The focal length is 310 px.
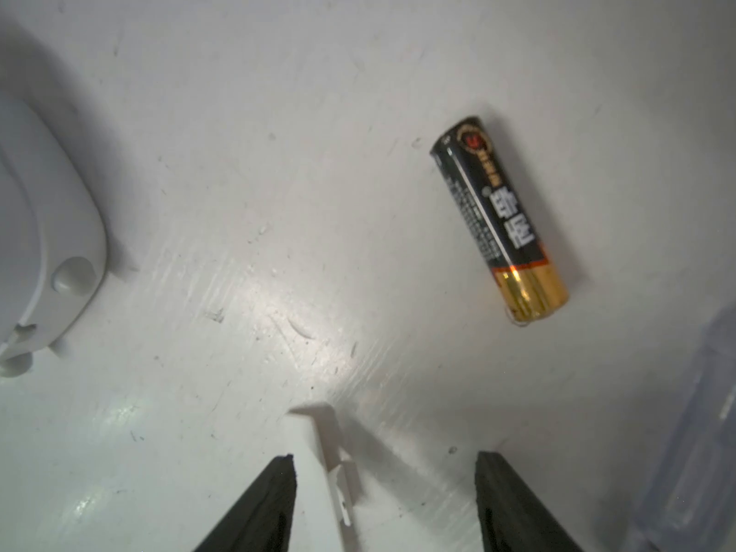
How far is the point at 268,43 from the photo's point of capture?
0.094 meters

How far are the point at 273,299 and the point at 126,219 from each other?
2.58 inches

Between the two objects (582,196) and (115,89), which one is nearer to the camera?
(582,196)

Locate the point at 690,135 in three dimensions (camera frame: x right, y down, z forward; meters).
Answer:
(0.075, -0.031, 0.076)

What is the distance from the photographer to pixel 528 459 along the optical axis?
0.092m

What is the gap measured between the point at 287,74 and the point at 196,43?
34 millimetres

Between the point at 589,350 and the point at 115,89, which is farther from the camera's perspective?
the point at 115,89

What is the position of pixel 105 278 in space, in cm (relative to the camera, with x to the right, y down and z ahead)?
(-10.6, 0.1, 11.9)

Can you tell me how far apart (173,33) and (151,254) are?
0.070 meters

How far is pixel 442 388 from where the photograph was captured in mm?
96

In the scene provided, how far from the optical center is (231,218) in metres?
0.104

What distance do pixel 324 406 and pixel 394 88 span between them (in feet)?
0.316

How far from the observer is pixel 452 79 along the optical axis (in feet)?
0.277

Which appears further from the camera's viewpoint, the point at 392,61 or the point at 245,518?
the point at 392,61

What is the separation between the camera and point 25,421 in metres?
0.141

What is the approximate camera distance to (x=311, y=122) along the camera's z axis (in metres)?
0.094

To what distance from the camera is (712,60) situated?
0.243ft

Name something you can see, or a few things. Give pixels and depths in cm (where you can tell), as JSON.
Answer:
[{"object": "battery", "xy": [500, 220], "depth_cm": 8.0}, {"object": "clear-handled screwdriver", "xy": [710, 430]}]
